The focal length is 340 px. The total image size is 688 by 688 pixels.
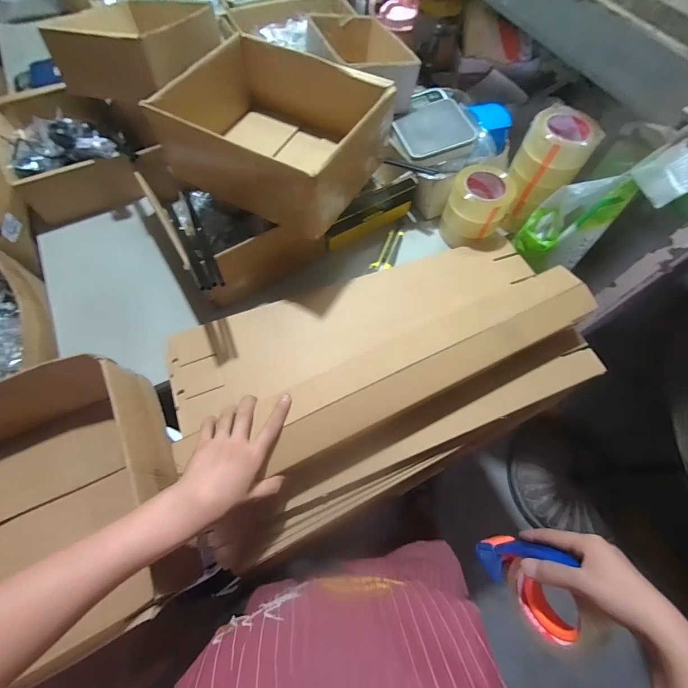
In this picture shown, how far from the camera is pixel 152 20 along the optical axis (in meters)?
0.805

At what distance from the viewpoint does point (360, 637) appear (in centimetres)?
25.0

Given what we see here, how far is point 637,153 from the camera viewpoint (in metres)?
0.555

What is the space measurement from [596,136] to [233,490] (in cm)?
78.5

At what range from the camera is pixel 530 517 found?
46.84 inches

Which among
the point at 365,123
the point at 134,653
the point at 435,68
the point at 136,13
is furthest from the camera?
the point at 435,68

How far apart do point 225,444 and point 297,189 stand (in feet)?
1.186

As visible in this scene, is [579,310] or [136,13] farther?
[136,13]

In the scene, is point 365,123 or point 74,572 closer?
point 74,572

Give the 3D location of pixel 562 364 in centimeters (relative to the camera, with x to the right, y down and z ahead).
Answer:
(40.6, 3.8, 62.7)

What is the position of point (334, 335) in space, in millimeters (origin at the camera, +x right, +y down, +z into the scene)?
(-16, -15, 585)

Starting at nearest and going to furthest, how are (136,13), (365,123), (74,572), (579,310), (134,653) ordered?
(74,572)
(365,123)
(579,310)
(134,653)
(136,13)

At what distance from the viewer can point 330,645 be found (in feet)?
0.790

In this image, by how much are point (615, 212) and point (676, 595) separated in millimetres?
1208

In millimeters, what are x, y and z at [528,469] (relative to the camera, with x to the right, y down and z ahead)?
(687, 468, 1255)

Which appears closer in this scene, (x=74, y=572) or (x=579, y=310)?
(x=74, y=572)

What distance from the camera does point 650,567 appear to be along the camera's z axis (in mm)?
1089

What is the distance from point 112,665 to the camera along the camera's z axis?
0.602 m

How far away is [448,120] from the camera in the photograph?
0.715 metres

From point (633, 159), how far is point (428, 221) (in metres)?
0.351

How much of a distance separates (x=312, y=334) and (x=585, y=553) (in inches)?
18.17

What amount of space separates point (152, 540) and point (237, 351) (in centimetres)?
30.7

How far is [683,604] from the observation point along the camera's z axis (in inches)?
39.79
